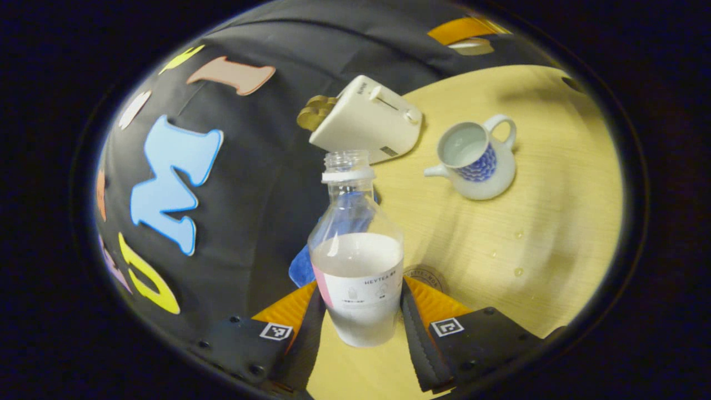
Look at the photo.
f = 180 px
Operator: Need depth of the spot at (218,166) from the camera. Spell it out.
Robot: Three hundred forty-eight millimetres
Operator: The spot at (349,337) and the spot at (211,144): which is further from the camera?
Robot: The spot at (211,144)
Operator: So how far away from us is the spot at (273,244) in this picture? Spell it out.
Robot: Four hundred thirty-nine millimetres
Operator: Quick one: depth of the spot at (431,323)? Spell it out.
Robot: Sixty-one millimetres
